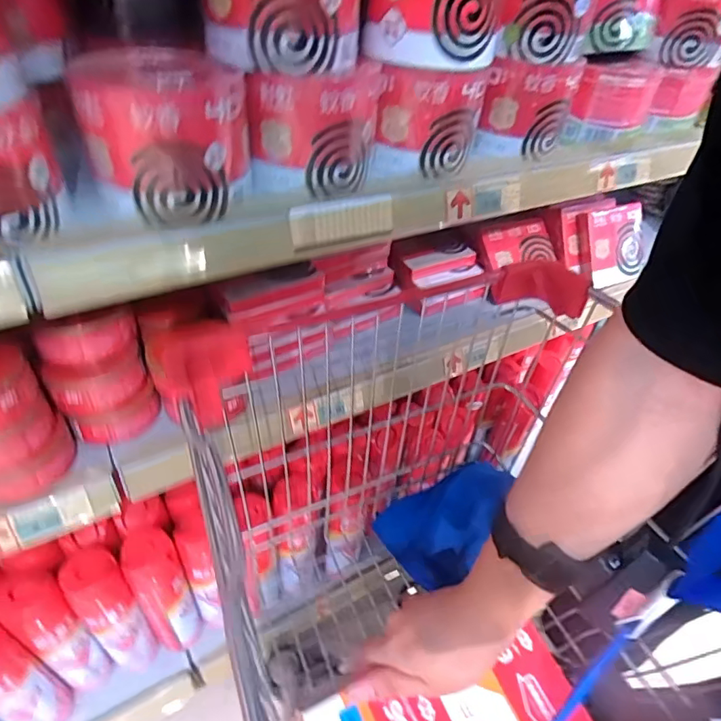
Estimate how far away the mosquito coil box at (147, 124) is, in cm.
42.1
